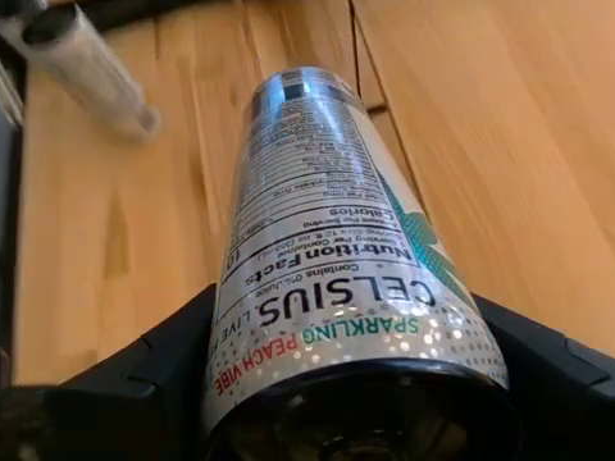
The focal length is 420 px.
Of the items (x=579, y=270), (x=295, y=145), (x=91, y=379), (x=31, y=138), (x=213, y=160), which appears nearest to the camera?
(x=91, y=379)

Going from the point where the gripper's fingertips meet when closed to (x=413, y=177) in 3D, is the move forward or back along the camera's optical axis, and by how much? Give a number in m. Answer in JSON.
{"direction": "forward", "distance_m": 0.154}

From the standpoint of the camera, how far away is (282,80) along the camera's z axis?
14.9 cm

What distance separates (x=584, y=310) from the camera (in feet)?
0.72

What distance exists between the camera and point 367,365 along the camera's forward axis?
0.06m

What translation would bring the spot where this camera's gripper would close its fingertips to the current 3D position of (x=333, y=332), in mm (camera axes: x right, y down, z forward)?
(-8, -3, -48)

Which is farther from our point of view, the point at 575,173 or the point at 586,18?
the point at 586,18

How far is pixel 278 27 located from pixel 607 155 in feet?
1.34

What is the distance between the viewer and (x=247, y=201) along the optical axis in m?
0.10

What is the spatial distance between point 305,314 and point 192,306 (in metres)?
0.04

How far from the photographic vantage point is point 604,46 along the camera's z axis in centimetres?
27.1

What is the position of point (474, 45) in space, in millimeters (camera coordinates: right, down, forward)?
(117, -129, 288)

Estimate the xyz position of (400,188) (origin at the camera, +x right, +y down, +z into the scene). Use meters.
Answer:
(0.022, -0.010, 0.100)

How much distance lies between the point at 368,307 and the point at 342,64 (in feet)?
1.54

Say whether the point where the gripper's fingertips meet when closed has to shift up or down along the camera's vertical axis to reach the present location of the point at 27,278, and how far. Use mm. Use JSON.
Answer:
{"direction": "down", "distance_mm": 35}

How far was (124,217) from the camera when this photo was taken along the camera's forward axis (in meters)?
0.46

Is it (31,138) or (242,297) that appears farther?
(31,138)

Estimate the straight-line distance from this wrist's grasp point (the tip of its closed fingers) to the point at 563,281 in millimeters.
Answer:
176

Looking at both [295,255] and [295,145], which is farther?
[295,145]

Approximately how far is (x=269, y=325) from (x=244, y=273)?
0.02m

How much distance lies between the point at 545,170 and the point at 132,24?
1.822 ft

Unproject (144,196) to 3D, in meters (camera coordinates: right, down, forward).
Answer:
(-0.184, -0.038, 0.468)

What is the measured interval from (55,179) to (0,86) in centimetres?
15.3

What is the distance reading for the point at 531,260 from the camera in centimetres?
23.3

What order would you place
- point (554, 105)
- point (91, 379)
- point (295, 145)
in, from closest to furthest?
point (91, 379) < point (295, 145) < point (554, 105)

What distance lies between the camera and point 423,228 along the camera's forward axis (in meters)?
0.09

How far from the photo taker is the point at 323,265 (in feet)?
0.23
